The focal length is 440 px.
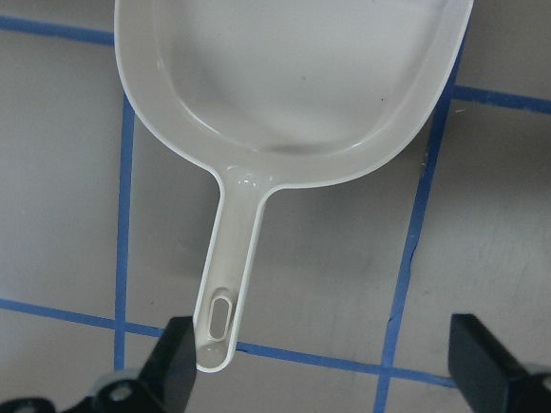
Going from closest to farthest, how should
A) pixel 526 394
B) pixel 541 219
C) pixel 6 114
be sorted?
pixel 526 394, pixel 541 219, pixel 6 114

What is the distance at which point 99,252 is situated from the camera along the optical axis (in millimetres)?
388

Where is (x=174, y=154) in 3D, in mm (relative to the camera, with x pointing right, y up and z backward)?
(-81, 42, -360)

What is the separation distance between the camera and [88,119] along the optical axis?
362mm

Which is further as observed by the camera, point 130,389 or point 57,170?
point 57,170

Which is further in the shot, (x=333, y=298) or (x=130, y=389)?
(x=333, y=298)

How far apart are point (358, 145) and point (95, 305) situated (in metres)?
0.269

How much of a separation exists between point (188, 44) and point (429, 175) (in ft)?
0.680

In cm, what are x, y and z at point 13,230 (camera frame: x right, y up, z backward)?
(-22.8, -2.1, -39.3)

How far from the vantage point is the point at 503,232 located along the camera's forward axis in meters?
0.340

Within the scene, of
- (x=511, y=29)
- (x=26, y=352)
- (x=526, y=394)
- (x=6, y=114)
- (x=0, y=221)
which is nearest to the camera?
(x=526, y=394)

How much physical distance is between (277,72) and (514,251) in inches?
9.05

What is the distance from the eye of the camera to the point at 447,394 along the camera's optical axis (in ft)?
1.240

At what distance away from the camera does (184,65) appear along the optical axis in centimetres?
33.9

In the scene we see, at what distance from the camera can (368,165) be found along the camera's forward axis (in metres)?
0.306

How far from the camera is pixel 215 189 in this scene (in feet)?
1.187

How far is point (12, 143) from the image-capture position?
37.4cm

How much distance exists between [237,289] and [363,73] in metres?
0.179

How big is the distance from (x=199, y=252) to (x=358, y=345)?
158 millimetres

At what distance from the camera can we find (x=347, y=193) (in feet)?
1.144

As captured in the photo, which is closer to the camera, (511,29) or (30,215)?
(511,29)

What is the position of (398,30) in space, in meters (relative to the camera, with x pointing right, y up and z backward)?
(0.088, 0.125, -0.315)

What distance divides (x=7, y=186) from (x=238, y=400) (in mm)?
276
